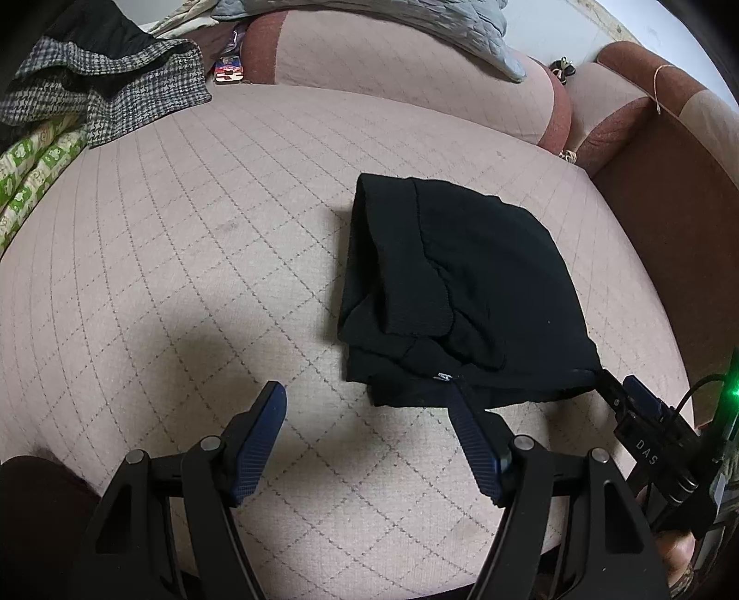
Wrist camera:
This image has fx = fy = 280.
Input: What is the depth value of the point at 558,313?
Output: 178 millimeters
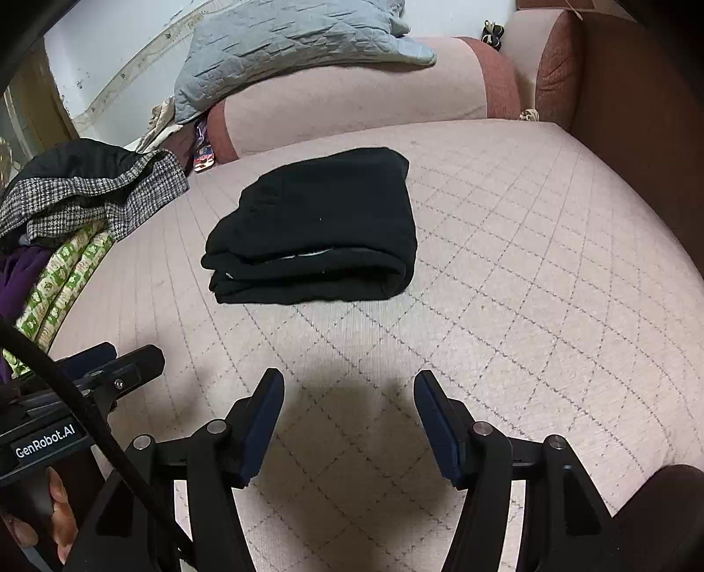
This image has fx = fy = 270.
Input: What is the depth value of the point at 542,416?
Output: 117 millimeters
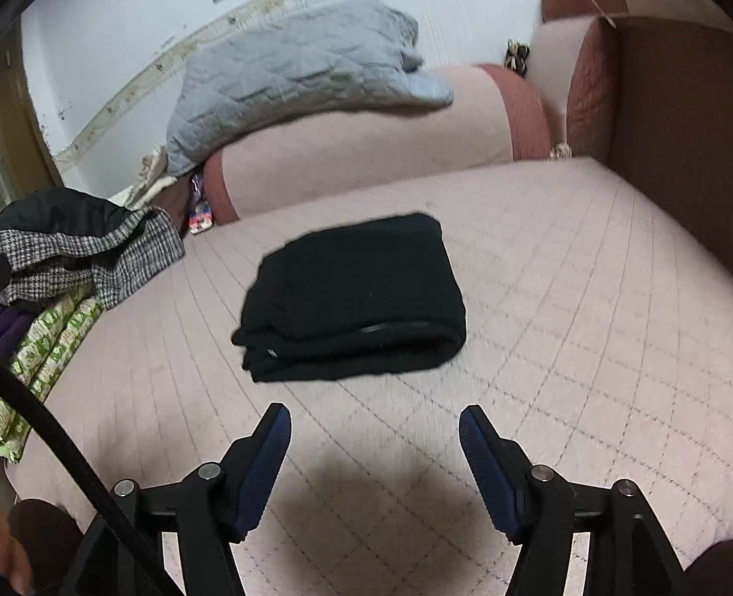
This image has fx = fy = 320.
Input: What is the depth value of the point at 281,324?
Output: 243 millimeters
